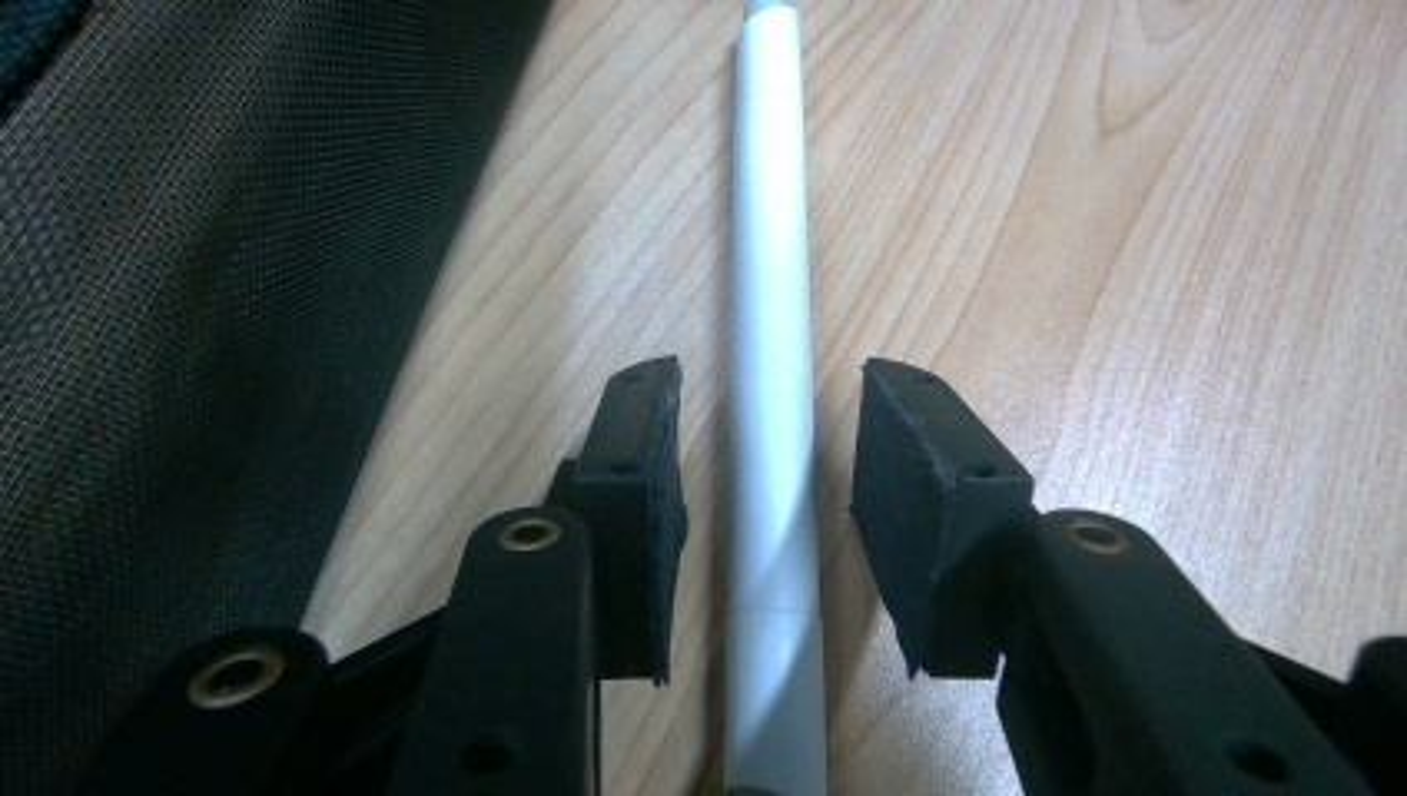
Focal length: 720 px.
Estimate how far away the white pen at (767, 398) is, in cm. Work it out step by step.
Actual span ~ 1.2 cm
Endpoints: (731, 398), (811, 398)
Span in the image = 811 - 731 = 80 px
Depth = focal length * actual span / span in the image = 720 * 1.2 / 80 = 10.8 cm
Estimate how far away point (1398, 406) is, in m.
0.117
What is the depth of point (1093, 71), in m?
0.148
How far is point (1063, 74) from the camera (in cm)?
14.8
